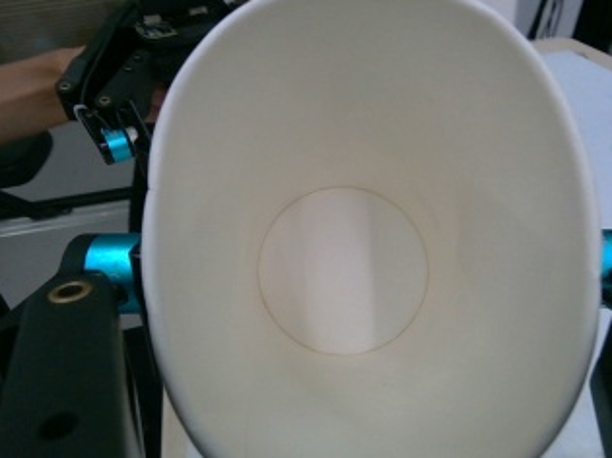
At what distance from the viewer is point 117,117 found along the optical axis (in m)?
0.21

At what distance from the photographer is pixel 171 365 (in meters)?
0.07

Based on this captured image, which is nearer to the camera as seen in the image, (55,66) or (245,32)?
(245,32)

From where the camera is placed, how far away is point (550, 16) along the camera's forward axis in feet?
3.85

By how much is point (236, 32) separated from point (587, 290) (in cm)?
7.9

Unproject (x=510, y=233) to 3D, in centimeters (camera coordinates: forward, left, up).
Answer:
(9.1, -4.4, -0.1)

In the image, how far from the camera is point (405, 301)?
0.12 metres

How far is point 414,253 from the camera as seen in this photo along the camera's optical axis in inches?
4.81

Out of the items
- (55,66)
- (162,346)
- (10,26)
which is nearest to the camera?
(162,346)

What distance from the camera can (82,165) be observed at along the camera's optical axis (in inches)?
78.83

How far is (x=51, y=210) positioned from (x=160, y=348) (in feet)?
6.41

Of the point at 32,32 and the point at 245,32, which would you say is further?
the point at 32,32

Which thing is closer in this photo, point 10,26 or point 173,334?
point 173,334

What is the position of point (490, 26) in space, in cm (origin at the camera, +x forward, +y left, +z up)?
(8.0, -3.6, 3.9)

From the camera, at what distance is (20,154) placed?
40.6 centimetres

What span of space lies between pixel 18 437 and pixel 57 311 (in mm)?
22

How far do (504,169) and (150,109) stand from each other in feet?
0.64

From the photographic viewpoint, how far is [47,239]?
1.60 m

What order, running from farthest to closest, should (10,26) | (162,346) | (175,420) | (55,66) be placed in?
(10,26) > (55,66) > (175,420) > (162,346)

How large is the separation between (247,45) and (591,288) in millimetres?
77

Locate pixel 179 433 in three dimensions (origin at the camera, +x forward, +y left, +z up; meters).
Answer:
(0.231, 0.069, -0.112)

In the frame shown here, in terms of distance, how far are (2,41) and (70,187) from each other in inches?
36.40

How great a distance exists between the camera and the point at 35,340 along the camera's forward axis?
5.7 centimetres
